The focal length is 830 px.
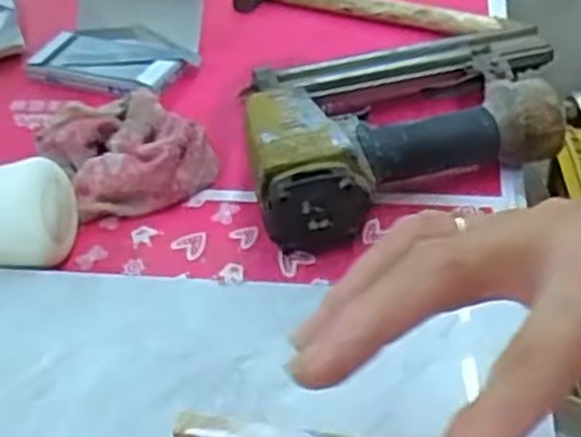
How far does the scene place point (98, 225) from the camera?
20.95 inches

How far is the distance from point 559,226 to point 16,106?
49.6 cm

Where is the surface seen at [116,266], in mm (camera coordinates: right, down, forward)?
(-106, 29, 505)

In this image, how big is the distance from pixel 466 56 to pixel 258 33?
0.624 feet

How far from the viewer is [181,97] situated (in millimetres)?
622

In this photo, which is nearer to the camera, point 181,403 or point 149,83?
point 181,403

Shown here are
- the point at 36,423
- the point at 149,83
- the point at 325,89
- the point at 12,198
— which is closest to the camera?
the point at 36,423

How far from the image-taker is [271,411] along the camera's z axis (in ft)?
1.340

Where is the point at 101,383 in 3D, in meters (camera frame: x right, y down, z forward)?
(-0.096, 0.083, 0.424)

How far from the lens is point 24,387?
424 millimetres

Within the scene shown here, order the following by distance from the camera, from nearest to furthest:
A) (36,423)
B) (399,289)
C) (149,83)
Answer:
(399,289) → (36,423) → (149,83)

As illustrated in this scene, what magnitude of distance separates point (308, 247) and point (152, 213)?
0.366 feet

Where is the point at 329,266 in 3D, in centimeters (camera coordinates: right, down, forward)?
(2.3, 2.7, 48.5)

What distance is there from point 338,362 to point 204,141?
13.61 inches

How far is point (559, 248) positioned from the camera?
25.1 centimetres

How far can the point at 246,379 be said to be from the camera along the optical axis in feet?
1.377

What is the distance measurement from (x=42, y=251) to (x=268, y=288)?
138 millimetres

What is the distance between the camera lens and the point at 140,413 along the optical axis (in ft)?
1.340

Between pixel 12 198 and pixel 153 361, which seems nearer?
pixel 153 361

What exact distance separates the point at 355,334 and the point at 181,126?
35.3cm

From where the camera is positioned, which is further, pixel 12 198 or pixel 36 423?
pixel 12 198

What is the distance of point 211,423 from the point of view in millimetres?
264

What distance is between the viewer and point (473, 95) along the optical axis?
555mm
